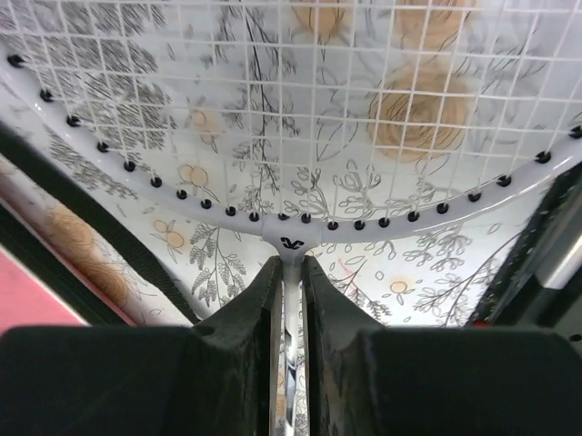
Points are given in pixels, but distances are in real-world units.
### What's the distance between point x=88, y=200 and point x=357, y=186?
Around 14.7 cm

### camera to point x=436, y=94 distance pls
Around 13.7 cm

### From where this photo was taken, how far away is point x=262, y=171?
Around 16.9 cm

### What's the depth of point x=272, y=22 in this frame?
Around 13.1 cm

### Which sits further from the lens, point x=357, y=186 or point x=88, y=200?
Point x=88, y=200

